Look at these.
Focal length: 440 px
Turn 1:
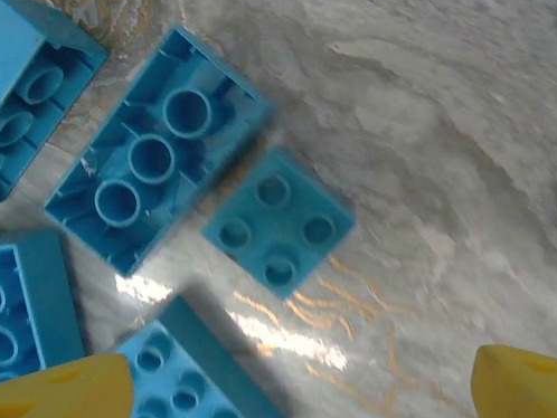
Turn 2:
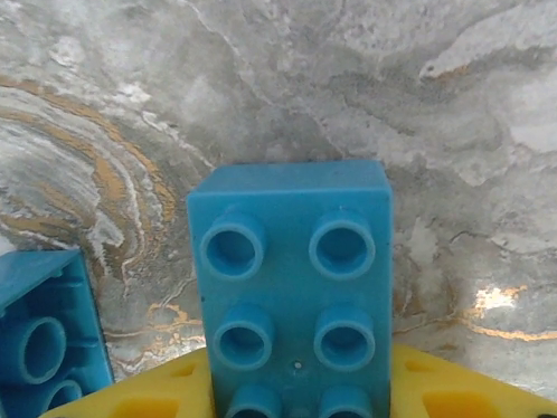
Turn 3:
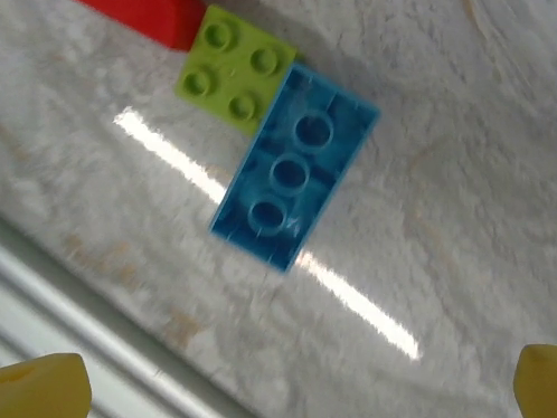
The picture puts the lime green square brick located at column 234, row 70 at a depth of 139 mm.
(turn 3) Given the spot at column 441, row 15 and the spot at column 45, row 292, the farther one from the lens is the spot at column 45, row 292.
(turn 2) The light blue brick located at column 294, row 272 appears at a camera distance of 70 mm.
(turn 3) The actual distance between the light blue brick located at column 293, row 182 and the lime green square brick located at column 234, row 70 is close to 40 mm.
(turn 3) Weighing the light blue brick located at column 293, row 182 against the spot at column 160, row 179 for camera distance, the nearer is the light blue brick located at column 293, row 182.
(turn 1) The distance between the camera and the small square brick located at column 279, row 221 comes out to 120 mm.
